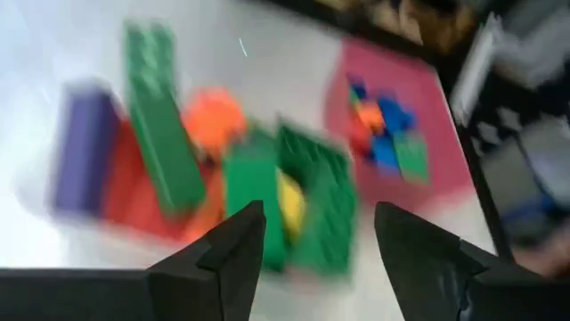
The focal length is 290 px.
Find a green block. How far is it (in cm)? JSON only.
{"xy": [163, 139], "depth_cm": 16.9}
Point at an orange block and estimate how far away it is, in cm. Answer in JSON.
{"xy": [215, 120], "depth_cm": 18.6}
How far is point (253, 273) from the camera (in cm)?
8.4
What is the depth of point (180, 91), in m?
0.311
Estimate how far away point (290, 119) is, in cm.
33.9
